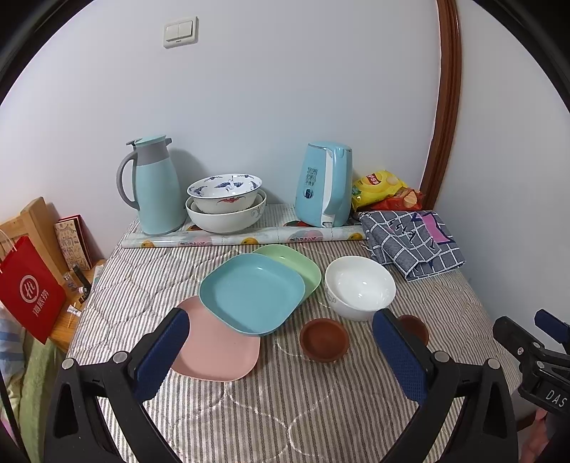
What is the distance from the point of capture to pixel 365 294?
372mm

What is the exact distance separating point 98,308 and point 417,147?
99.1 cm

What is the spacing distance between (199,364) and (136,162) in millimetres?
439

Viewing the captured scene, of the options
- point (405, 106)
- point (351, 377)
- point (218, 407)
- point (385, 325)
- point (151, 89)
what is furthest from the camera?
point (405, 106)

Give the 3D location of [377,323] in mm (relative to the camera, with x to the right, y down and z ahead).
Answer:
(51, 41, 104)

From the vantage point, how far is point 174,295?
36.5 centimetres

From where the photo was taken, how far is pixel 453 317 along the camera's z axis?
0.334 meters

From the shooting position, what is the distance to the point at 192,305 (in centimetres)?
32.8

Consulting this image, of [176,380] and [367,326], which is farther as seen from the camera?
[367,326]

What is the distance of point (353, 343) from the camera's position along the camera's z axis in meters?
0.309

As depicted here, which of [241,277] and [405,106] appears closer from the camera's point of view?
[241,277]

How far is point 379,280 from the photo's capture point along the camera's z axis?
14.17 inches

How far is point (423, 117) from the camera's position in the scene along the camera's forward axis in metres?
0.517

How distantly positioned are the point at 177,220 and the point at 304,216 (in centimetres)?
32.7

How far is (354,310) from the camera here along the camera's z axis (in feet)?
0.963

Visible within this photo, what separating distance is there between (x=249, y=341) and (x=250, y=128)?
0.500 metres

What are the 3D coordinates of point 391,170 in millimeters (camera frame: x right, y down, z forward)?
(364, -256, 630)

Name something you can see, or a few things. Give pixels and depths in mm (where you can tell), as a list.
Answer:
- folded checked cloth [413, 242]: 463 mm
- red bag [29, 288]
- pink plate [217, 353]: 284 mm
- green plate [297, 262]: 427 mm
- blue plate [251, 293]: 342 mm
- blue kettle [326, 185]: 472 mm
